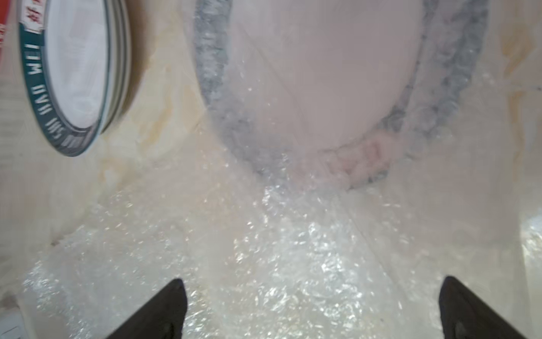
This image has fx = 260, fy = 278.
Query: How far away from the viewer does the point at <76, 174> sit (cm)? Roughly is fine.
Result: about 37 centimetres
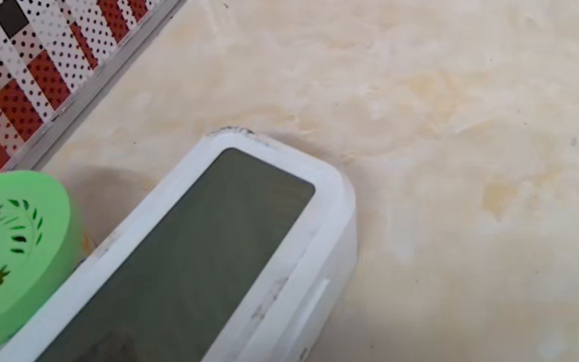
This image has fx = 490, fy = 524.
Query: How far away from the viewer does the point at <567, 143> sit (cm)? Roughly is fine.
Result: about 25 centimetres
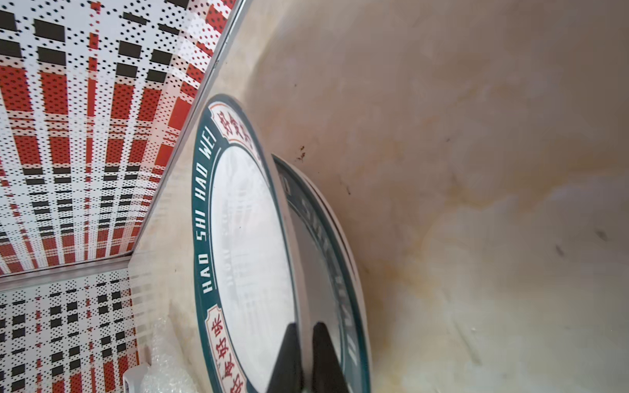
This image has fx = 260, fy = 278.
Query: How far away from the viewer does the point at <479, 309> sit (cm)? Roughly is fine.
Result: about 11 centimetres
